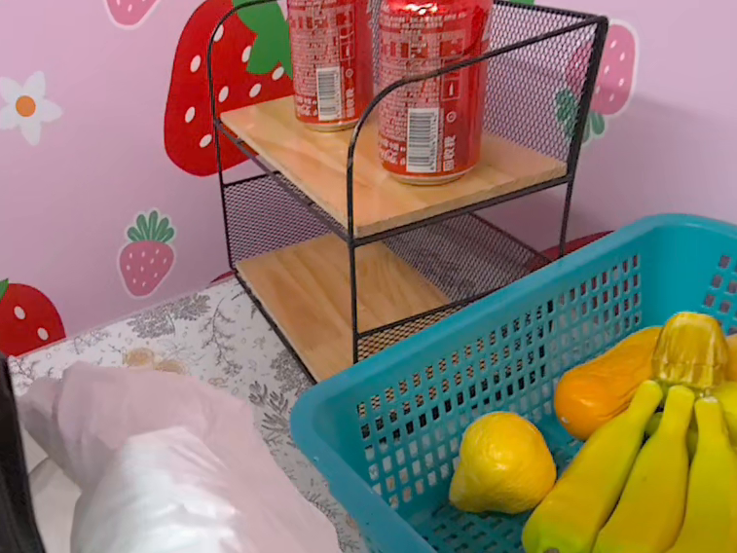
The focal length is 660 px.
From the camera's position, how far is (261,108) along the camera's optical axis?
0.626m

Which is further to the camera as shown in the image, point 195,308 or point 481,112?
point 195,308

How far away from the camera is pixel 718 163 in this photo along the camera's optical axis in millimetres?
549

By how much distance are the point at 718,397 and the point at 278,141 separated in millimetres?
344

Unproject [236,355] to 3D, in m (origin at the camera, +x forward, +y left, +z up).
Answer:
(0.587, 0.125, -0.069)

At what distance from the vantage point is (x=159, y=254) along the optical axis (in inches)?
27.97

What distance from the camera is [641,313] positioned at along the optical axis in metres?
0.544

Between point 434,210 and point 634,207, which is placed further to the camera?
point 634,207

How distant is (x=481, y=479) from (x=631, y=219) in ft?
0.975

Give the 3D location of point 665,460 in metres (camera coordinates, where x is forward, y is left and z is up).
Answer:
(0.429, -0.167, -0.104)

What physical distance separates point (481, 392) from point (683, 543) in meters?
0.134

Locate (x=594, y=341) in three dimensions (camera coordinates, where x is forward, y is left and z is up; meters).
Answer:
(0.518, -0.153, -0.046)

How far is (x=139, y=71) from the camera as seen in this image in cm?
63.3

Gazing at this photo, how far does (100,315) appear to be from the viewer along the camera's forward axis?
27.33 inches

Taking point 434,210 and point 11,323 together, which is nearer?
point 434,210

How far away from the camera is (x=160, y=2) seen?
0.623 meters

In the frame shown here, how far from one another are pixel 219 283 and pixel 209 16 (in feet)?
0.833

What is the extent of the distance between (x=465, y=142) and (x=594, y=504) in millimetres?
213

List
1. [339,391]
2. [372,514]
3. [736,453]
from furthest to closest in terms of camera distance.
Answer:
[736,453] > [339,391] > [372,514]

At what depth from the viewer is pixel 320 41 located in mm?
521

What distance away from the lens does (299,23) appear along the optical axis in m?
0.523

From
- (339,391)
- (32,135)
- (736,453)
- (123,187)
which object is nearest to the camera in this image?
(339,391)

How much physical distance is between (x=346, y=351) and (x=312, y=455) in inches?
8.97
